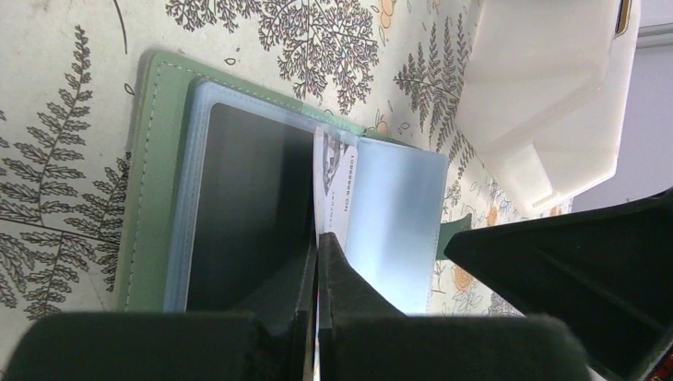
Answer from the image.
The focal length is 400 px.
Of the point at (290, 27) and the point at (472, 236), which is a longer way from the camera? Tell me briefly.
Looks like the point at (472, 236).

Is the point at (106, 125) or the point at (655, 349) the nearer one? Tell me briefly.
The point at (106, 125), I think.

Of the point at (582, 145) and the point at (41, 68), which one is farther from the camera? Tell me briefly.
The point at (582, 145) is farther.

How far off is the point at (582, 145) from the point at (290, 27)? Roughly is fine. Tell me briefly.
Close to 233 millimeters.

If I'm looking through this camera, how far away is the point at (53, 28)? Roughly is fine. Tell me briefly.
Roughly 89 millimeters from the viewpoint.

